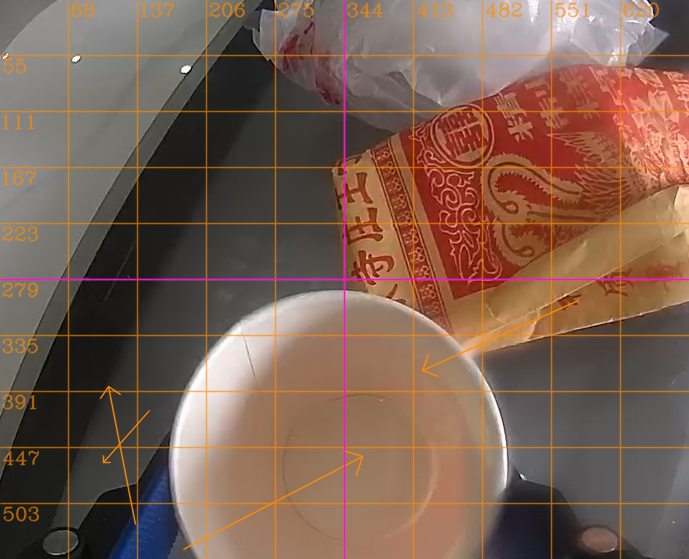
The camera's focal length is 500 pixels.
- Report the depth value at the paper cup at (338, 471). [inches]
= 4.3
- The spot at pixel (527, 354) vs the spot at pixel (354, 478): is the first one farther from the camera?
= yes
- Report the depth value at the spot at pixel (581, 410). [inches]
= 7.8
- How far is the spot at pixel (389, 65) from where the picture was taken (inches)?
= 6.3
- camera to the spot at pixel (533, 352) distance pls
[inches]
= 8.2
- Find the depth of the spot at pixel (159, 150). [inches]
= 9.2
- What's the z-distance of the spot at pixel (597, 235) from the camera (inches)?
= 5.2
